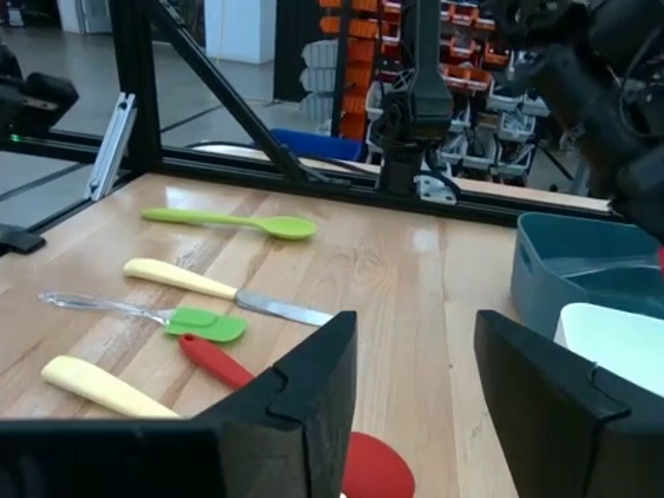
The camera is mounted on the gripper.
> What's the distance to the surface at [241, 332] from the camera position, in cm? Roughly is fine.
37 cm
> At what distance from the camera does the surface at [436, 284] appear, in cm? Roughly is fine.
46 cm
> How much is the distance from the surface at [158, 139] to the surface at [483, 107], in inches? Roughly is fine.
67 in
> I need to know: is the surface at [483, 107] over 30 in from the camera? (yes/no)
yes
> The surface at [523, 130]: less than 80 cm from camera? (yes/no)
no
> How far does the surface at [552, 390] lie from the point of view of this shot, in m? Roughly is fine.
0.07 m
